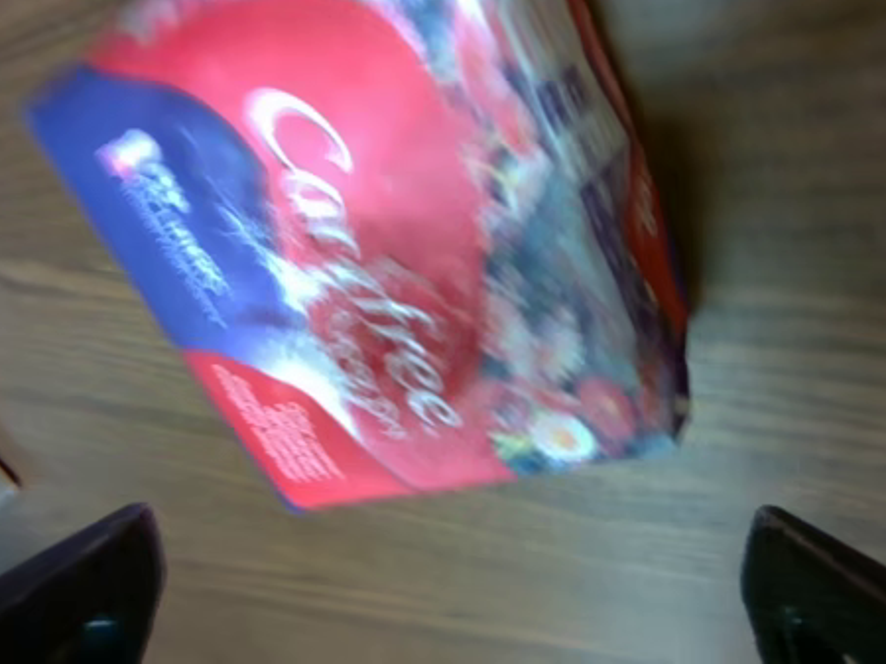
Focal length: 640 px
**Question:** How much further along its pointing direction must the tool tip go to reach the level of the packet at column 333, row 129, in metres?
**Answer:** 0.044

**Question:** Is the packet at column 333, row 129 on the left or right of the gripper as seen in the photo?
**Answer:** left

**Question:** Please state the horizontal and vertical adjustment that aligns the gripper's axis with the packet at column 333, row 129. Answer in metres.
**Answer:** left by 0.021, then up by 0.053

